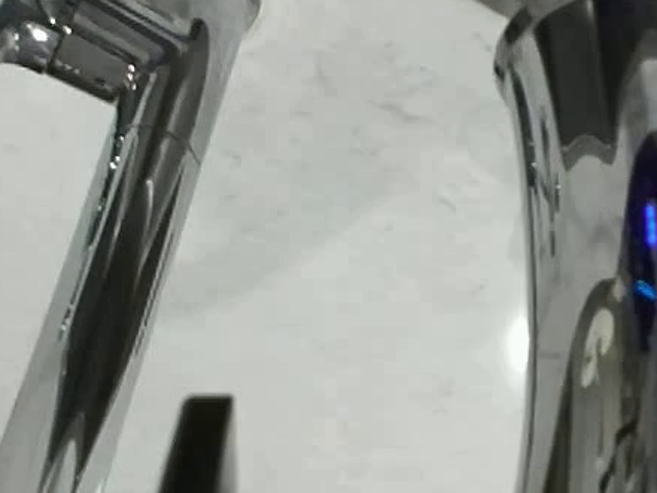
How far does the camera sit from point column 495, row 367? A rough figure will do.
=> 70 cm.
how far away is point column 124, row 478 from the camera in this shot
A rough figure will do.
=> 89 cm.
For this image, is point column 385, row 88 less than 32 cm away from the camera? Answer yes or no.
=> No.
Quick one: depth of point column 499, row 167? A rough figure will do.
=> 57 cm.
